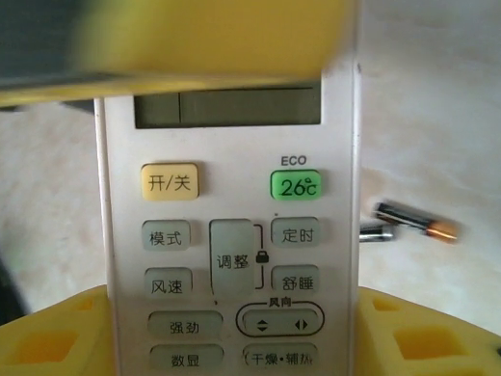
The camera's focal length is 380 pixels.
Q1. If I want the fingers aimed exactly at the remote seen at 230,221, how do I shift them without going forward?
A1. Right 0.1 centimetres, then up 3.0 centimetres.

